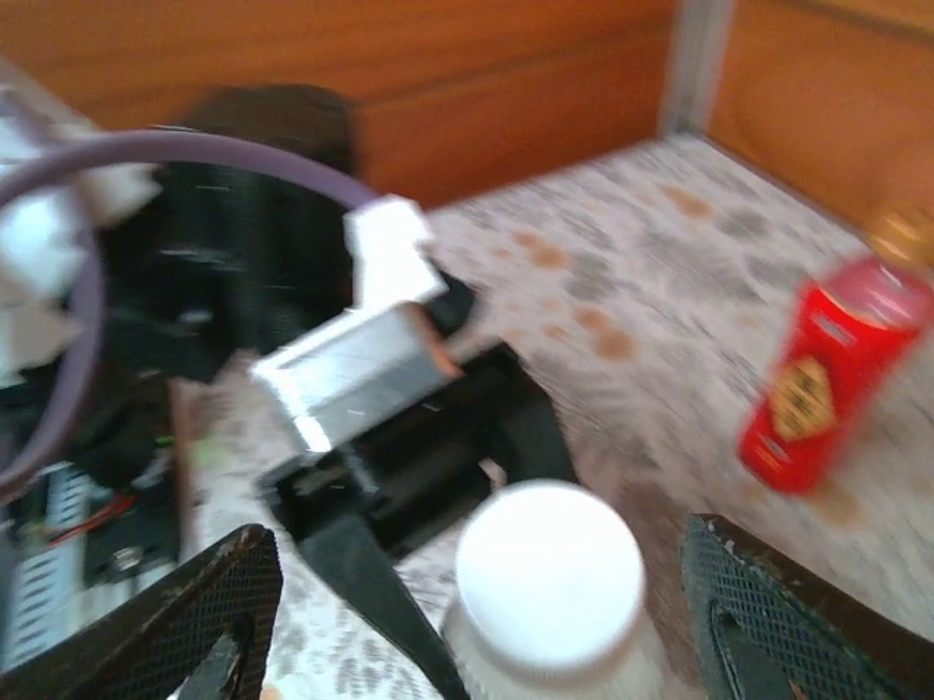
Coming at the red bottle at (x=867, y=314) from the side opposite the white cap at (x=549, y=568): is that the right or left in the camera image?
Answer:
right
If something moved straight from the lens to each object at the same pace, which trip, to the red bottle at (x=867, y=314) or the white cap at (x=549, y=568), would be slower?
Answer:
the red bottle
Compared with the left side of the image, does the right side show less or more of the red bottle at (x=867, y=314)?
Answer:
more
